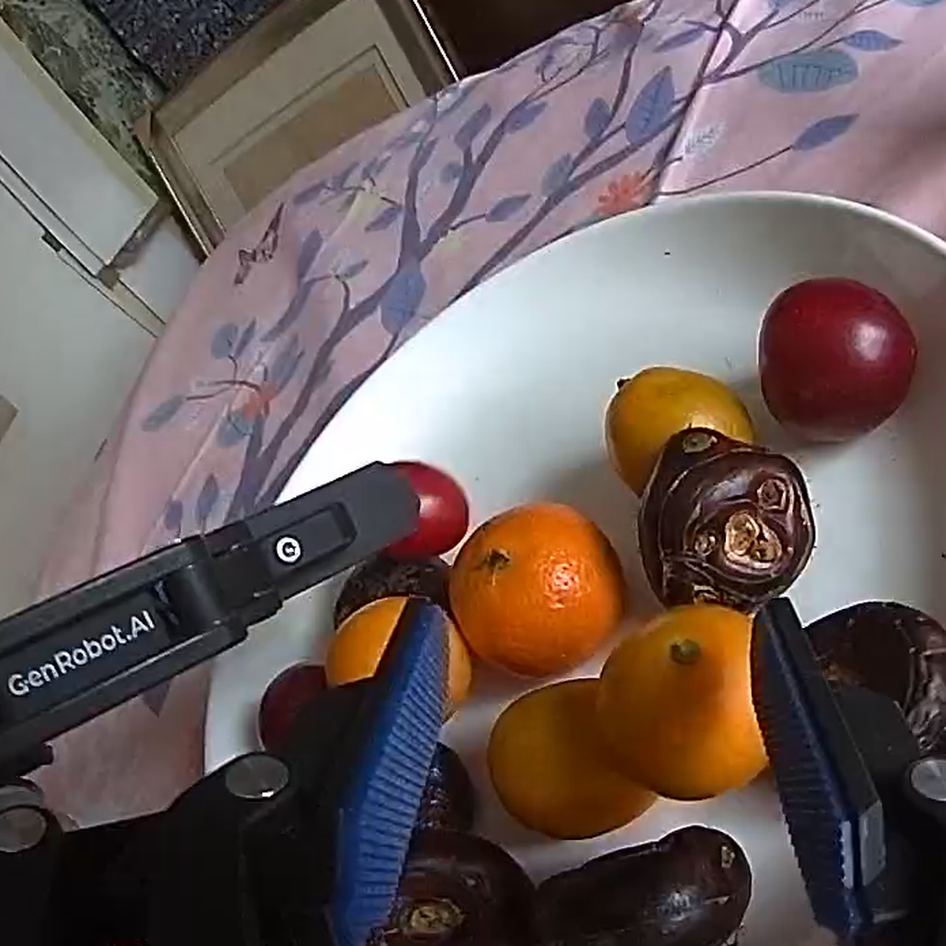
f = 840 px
The red fruit at x=839, y=349 lies at a distance from the orange fruit at x=673, y=706 of about 9.4 cm.
Comparing the red fruit at x=839, y=349 and the orange fruit at x=673, y=706, the smaller distance from the camera belongs to the orange fruit.
Width-wise, the red fruit at x=839, y=349 comes in at 3.9 cm.
